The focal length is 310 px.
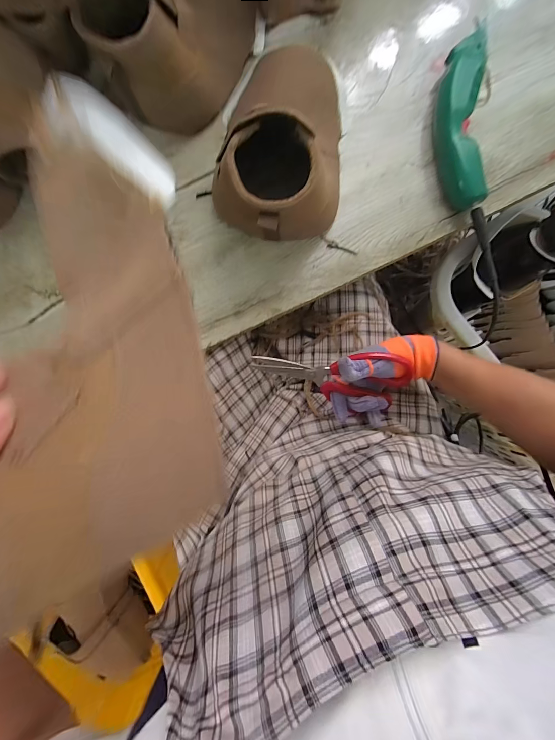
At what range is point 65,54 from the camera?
36.6 cm

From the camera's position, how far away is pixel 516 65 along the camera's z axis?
43.4 centimetres

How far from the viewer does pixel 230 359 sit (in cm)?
42.7

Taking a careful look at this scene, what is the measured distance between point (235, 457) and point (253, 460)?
0.03 metres

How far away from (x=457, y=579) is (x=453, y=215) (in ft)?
1.38

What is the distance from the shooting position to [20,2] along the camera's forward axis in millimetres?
297

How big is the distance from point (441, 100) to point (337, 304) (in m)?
0.29

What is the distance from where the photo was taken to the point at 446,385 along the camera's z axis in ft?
1.22

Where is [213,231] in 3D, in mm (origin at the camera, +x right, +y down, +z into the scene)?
(-87, -188, 420)

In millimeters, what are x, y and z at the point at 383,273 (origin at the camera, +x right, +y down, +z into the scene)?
(302, -274, 881)

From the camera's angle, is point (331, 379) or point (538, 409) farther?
point (331, 379)

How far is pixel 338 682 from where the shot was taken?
139 millimetres

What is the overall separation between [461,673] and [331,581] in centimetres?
7.0

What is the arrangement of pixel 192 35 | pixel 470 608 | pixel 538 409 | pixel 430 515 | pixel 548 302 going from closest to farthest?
1. pixel 470 608
2. pixel 430 515
3. pixel 538 409
4. pixel 192 35
5. pixel 548 302

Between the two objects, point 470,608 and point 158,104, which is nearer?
point 470,608

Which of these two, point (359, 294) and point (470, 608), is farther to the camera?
point (359, 294)

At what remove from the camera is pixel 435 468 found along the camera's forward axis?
0.28m

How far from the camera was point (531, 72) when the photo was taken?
0.43m

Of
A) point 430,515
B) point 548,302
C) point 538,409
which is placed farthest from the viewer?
point 548,302

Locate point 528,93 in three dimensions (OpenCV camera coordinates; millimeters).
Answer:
(345, -380, 427)

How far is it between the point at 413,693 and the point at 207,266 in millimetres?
428

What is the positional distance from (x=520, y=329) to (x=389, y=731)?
75.3 cm

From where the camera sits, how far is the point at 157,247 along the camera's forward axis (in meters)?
0.14
